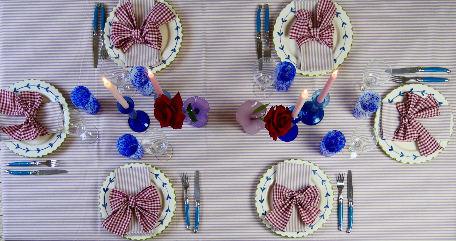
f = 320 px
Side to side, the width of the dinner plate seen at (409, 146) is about 283 millimeters.
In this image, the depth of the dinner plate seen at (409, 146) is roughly 1176 millimeters.
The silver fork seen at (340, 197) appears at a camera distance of 1167 millimeters.
